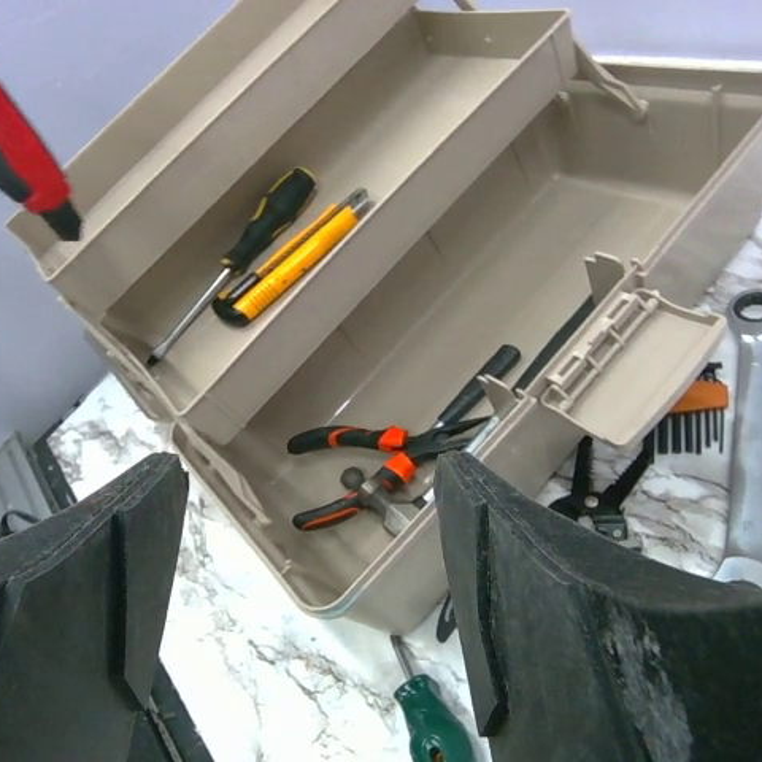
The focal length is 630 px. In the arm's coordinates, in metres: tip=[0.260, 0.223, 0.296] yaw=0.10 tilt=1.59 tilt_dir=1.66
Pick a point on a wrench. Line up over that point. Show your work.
Wrench: pixel (748, 429)
Going straight down, the gripper lands at: (557, 719)
Error right in the picture ≈ 0.150 m
Error up in the picture ≈ 0.138 m
Picture right, in the arm's axes = (cos(yaw), sin(yaw)) = (cos(0.10), sin(0.10)) = (0.995, 0.100)
Picture up, in the arm's axes = (-sin(yaw), cos(yaw)) = (-0.100, 0.995)
Move = error right * picture right + error up * picture up = 0.150 * (0.995, 0.100) + 0.138 * (-0.100, 0.995) = (0.135, 0.152) m
Goal = tip + move = (0.260, 0.223) + (0.135, 0.152) = (0.395, 0.375) m
Length of the move = sqrt(0.135^2 + 0.152^2) = 0.203 m
Lined up to begin with (within 0.02 m)? 0.203 >= 0.02, so no
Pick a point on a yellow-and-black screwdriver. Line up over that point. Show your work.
Yellow-and-black screwdriver: pixel (253, 229)
Going straight down, the gripper lands at: (557, 719)
Error right in the picture ≈ -0.125 m
Error up in the picture ≈ 0.334 m
Picture right, in the arm's axes = (cos(yaw), sin(yaw)) = (cos(0.10), sin(0.10)) = (0.995, 0.100)
Picture up, in the arm's axes = (-sin(yaw), cos(yaw)) = (-0.100, 0.995)
Move = error right * picture right + error up * picture up = -0.125 * (0.995, 0.100) + 0.334 * (-0.100, 0.995) = (-0.158, 0.320) m
Goal = tip + move = (0.260, 0.223) + (-0.158, 0.320) = (0.102, 0.543) m
Length of the move = sqrt((-0.158)^2 + 0.320^2) = 0.357 m
Lined up to begin with (within 0.02 m)? 0.357 >= 0.02, so no
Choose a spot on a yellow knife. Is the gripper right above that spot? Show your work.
Yellow knife: pixel (300, 254)
Going straight down, the gripper lands at: (557, 719)
Error right in the picture ≈ -0.085 m
Error up in the picture ≈ 0.286 m
Picture right, in the arm's axes = (cos(yaw), sin(yaw)) = (cos(0.10), sin(0.10)) = (0.995, 0.100)
Picture up, in the arm's axes = (-sin(yaw), cos(yaw)) = (-0.100, 0.995)
Move = error right * picture right + error up * picture up = -0.085 * (0.995, 0.100) + 0.286 * (-0.100, 0.995) = (-0.113, 0.276) m
Goal = tip + move = (0.260, 0.223) + (-0.113, 0.276) = (0.147, 0.499) m
Length of the move = sqrt((-0.113)^2 + 0.276^2) = 0.298 m
Lined up (within 0.02 m)? 0.298 >= 0.02, so no
